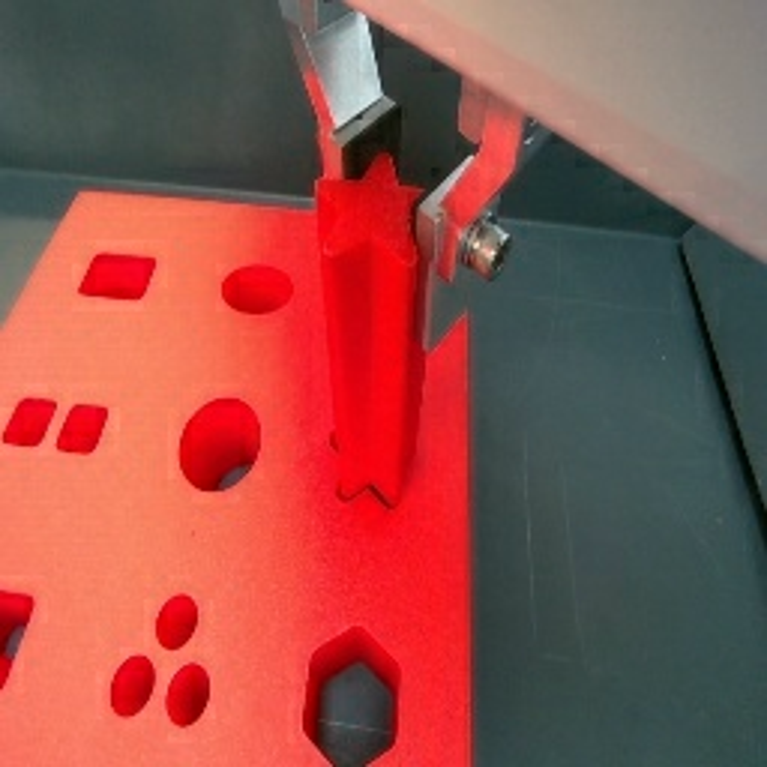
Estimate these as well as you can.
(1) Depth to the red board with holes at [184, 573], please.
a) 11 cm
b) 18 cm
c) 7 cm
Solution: b
